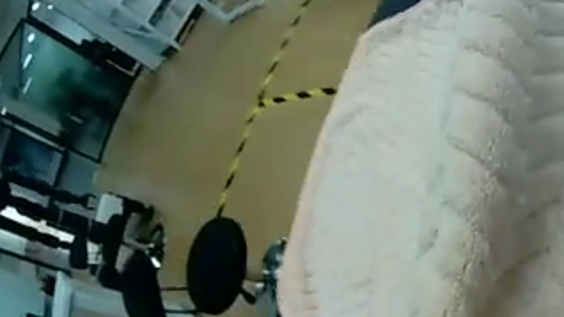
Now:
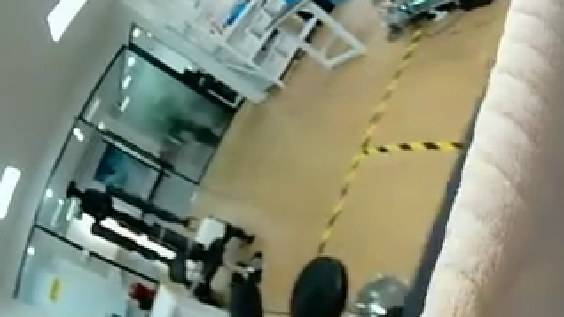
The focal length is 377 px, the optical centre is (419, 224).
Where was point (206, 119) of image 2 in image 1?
[104, 91]
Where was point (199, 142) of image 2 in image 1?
[99, 118]
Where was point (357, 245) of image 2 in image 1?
[252, 202]
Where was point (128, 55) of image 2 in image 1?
[27, 30]
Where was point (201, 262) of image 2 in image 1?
[102, 244]
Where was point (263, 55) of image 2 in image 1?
[159, 16]
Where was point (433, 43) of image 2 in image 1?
out of view
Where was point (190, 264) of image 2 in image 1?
[92, 247]
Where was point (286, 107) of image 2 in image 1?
[182, 69]
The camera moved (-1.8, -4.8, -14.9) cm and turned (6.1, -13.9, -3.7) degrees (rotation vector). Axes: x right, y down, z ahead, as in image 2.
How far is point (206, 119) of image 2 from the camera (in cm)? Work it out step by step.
Match in image 1: (104, 91)
Lens distortion: too large to triangulate
Estimated depth ≈ 427.5 cm
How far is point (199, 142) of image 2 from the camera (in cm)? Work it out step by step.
Match in image 1: (99, 118)
Lens distortion: too large to triangulate
Estimated depth ≈ 428.9 cm
